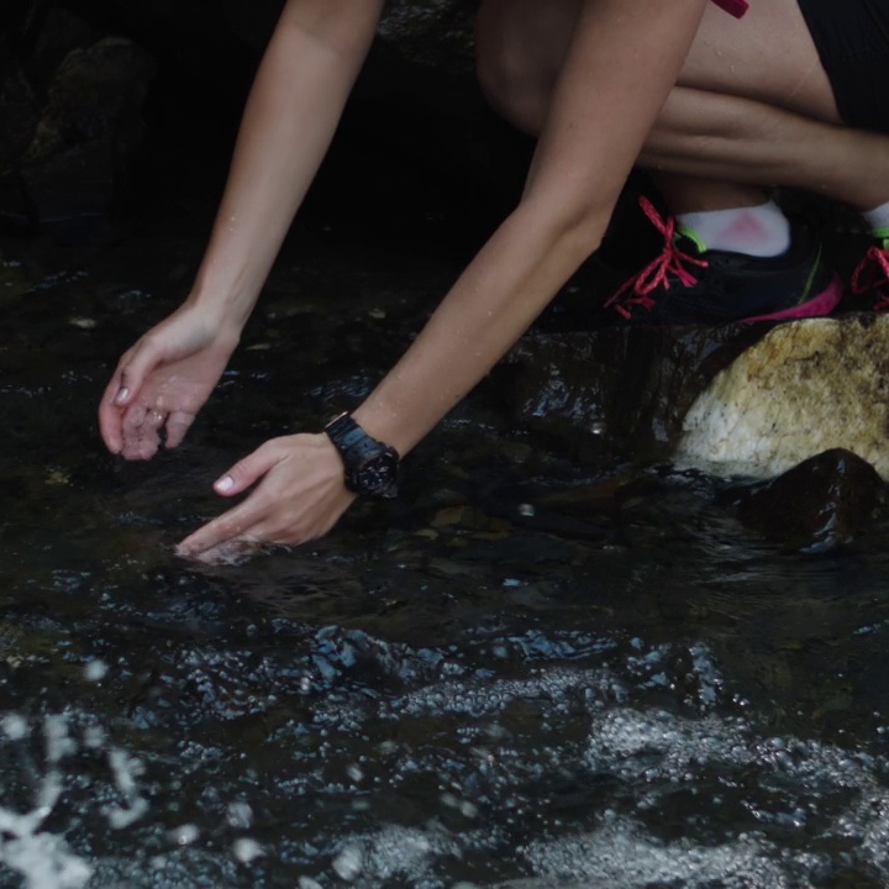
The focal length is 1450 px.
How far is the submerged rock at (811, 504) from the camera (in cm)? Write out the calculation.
Edges: (764, 537), (875, 469)
Real size: about 21.9 cm
Size in the image = sqrt((875 - 764)^2 + (537 - 469)^2) = 130 px
Depth = focal length * real size / size in the image = 1450 * 21.9 / 130 = 244.3 cm
